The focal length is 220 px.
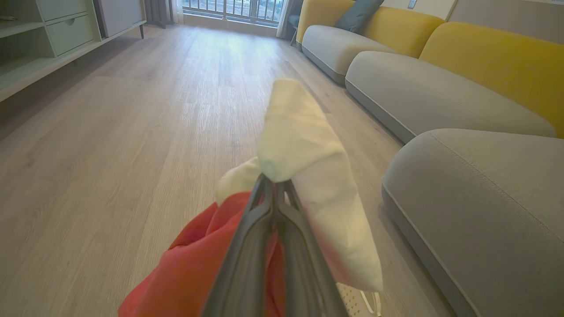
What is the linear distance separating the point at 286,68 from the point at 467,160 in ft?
6.001

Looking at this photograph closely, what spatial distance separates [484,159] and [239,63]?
75.33 inches

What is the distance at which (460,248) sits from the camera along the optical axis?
1.573 ft

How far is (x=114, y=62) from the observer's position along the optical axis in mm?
1528

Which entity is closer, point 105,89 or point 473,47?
point 105,89

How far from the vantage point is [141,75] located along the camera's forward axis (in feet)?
4.712

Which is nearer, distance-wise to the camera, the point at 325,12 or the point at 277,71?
the point at 277,71

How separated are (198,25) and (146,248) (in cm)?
353.1

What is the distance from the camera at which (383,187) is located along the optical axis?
0.741m

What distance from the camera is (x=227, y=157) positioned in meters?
0.901

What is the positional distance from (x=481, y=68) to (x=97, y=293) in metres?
2.071

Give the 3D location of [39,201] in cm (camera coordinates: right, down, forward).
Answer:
(-71.8, 15.0, 60.8)

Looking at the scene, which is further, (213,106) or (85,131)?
(213,106)

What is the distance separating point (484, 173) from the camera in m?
0.464

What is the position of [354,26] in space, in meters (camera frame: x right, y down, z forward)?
(0.831, -1.403, 2.378)

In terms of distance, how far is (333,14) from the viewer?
268.0 cm

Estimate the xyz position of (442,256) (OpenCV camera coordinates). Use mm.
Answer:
(405, 261, 520)

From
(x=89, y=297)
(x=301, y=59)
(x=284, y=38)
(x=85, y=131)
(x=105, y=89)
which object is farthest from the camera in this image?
(x=284, y=38)

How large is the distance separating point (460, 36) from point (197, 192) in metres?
1.950

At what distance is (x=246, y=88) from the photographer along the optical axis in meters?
1.542

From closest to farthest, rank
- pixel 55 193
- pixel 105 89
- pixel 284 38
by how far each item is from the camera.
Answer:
pixel 55 193 < pixel 105 89 < pixel 284 38

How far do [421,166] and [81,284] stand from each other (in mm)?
895

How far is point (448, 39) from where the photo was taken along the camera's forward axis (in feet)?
5.013
